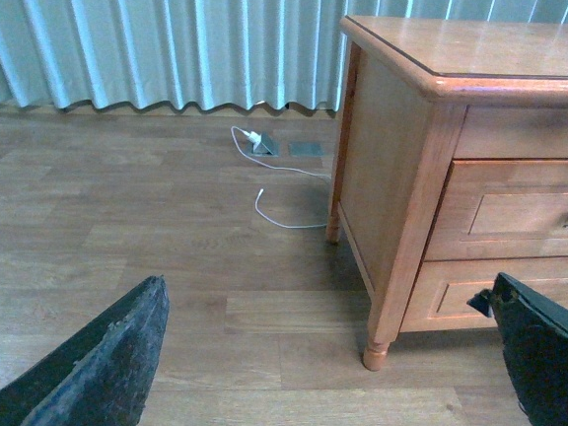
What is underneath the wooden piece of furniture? The wood-look floor is underneath the wooden furniture.
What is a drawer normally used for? Storing things
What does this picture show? A wooden piece of furniture with drawers stands on a wood-look floor in front of a light blue curtain, with white cables on the floor and dark gripper fingers at the bottom edges.
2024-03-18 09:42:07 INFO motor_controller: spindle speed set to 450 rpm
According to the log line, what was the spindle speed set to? 450 rpm
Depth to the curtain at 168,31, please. 1480 mm.
